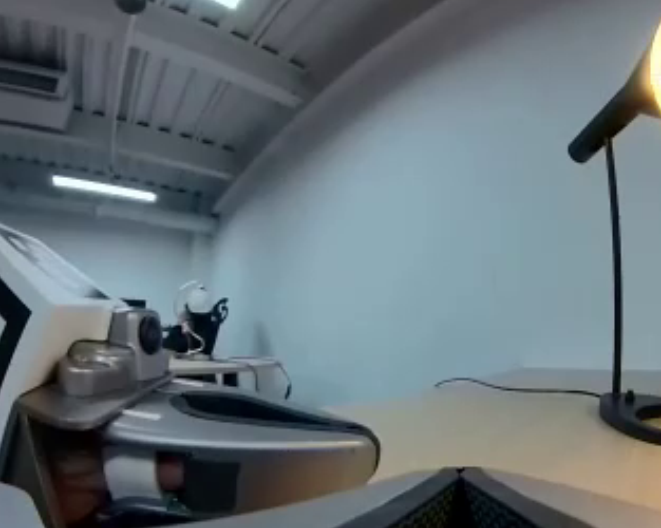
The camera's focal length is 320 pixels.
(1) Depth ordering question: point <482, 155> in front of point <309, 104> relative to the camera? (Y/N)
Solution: Y
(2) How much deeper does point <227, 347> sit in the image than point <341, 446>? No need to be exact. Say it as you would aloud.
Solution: four hundred centimetres
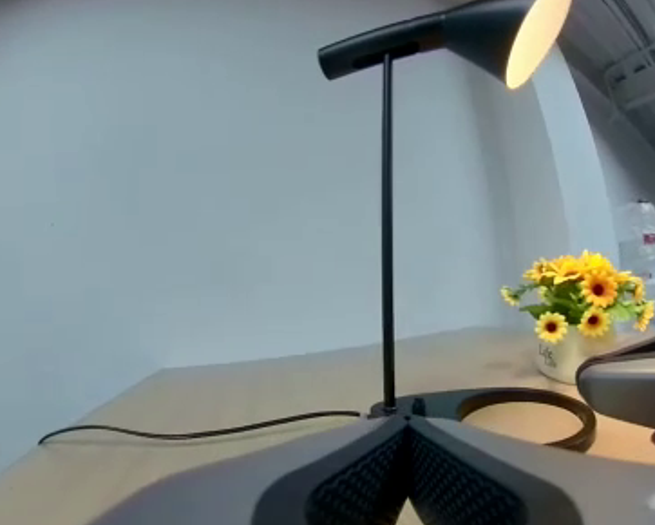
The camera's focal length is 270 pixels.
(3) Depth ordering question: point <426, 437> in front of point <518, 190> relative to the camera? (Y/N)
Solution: Y
